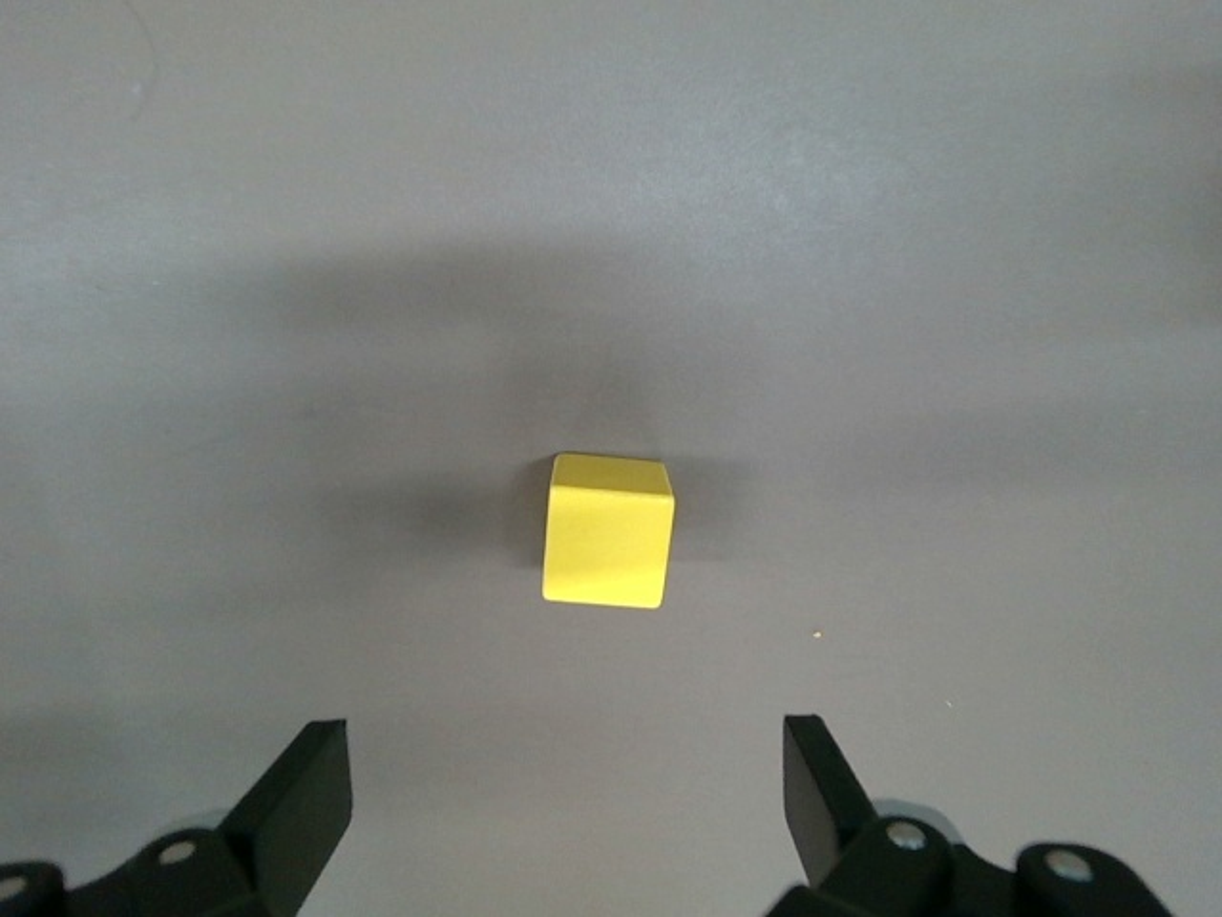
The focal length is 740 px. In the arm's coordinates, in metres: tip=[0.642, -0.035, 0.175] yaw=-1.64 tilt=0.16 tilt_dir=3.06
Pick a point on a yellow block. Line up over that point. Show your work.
Yellow block: at (608, 505)
Spot straight below the gripper: (584, 521)
Error right in the picture ≈ 0.009 m
Error up in the picture ≈ 0.007 m
Picture right, in the arm's axes = (cos(yaw), sin(yaw)) = (cos(-1.64), sin(-1.64)) = (-0.069, -0.998)
Picture up, in the arm's axes = (-sin(yaw), cos(yaw)) = (0.998, -0.069)
Move = error right × picture right + error up × picture up = 0.009 × (-0.069, -0.998) + 0.007 × (0.998, -0.069) = (0.006, -0.009) m
Target = tip + move = (0.642, -0.035) + (0.006, -0.009) = (0.648, -0.044) m
Distance to move = √(0.006² + (-0.009)²) = 0.011 m
Lined up already (within 0.02 m)? 0.011 < 0.02, so yes
